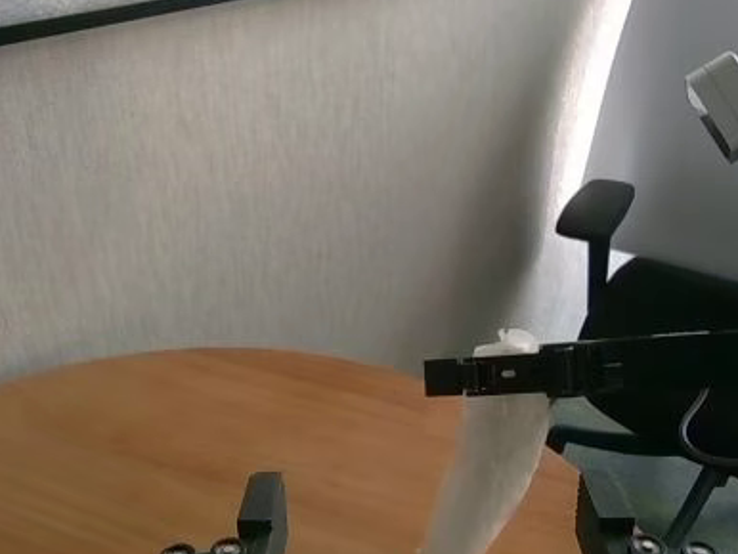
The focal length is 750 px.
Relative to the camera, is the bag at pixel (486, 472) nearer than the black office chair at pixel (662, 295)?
yes
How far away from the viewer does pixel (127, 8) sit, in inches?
about 21.3 in
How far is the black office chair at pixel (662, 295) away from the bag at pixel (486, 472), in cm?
about 99.9 cm
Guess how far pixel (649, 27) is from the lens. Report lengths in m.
about 1.236 m
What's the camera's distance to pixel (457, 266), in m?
about 1.143 m
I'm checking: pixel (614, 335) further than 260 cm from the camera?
no
